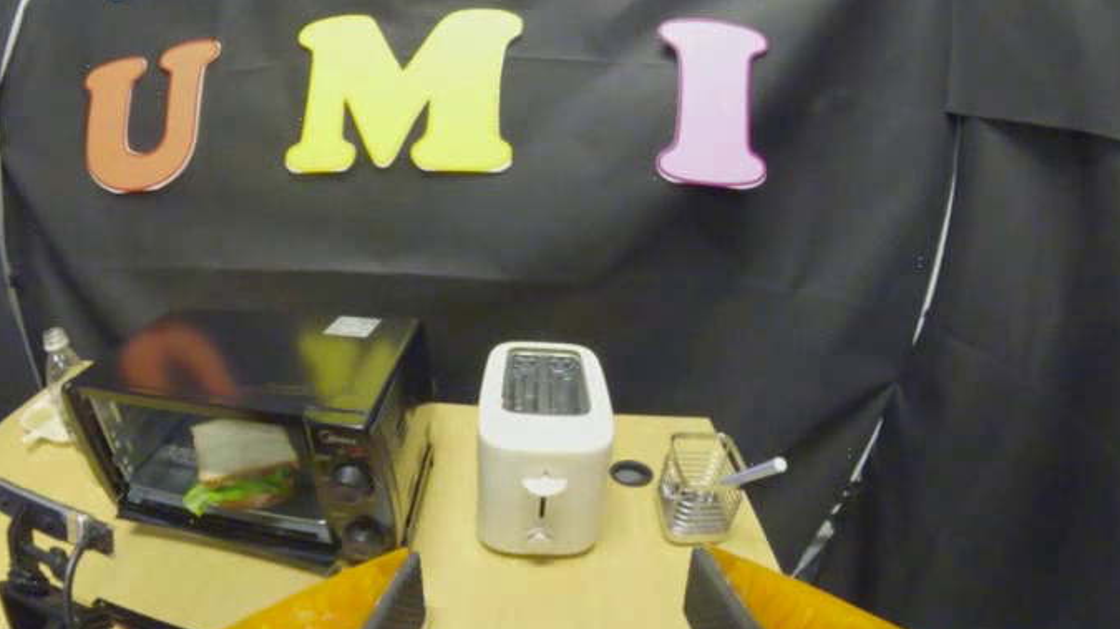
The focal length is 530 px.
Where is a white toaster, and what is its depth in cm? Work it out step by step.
Pixel: (546, 419)
Edges: (478, 448), (611, 448)
Size in the image = 611 - 478 = 133 px
Real size ≈ 10.7 cm
Depth = focal length * real size / size in the image = 530 * 10.7 / 133 = 42.6 cm
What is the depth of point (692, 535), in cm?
47.8
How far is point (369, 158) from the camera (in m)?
0.710
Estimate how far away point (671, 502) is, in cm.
48.4
